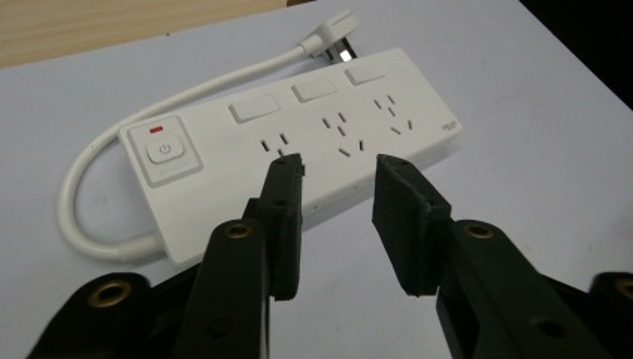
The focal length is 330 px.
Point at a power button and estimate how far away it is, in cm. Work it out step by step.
Position in the image: (166, 148)
Edges: (148, 155), (180, 144)
Size in pixels = √((180 − 148)² + (155 − 144)²) = 34 px
Real size ≈ 1.7 cm
Depth = focal length × real size / size in pixels = 330 × 1.7 / 34 = 16.5 cm
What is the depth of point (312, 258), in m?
0.194
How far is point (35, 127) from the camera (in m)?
0.189
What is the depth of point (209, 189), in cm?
17.3
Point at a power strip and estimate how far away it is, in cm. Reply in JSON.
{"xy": [362, 108], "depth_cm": 22.1}
